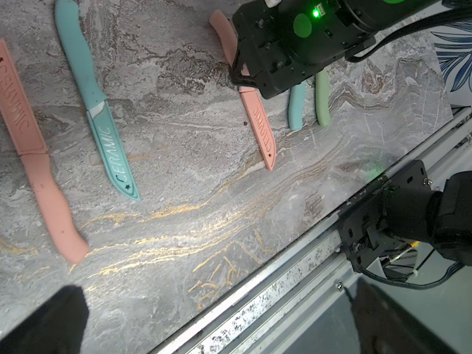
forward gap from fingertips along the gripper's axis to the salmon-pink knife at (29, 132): 13.8cm.
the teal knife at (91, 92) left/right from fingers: 10.8cm to the left.
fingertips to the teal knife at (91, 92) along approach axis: 16.9cm.
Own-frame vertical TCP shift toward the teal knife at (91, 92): Up.
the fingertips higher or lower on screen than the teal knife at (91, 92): Lower.
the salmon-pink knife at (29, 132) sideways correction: 14.8cm to the left.
